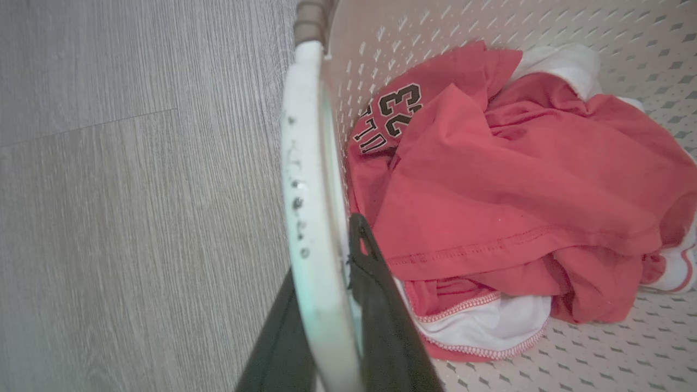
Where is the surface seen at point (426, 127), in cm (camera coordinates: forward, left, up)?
(16.5, -4.9, 3.6)

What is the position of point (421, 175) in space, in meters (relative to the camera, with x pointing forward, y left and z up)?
(0.160, -0.045, 0.006)

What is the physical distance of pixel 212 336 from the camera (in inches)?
9.14

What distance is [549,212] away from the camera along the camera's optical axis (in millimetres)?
153

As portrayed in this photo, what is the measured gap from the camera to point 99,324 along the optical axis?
0.758 ft

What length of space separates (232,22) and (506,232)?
11.61 inches

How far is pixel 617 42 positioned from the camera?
0.587 feet

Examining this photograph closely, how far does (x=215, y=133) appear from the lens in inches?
9.72

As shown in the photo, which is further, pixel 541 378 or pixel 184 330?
pixel 184 330

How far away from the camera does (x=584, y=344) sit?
0.168 m

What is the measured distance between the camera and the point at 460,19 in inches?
6.44

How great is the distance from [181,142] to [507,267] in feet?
0.918

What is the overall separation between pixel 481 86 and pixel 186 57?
26.2 cm

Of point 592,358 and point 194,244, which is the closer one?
point 592,358

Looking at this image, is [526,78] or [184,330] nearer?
[526,78]

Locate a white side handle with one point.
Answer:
(310, 164)

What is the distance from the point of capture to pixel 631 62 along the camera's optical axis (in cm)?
18.5

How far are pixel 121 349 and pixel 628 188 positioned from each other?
0.427 metres
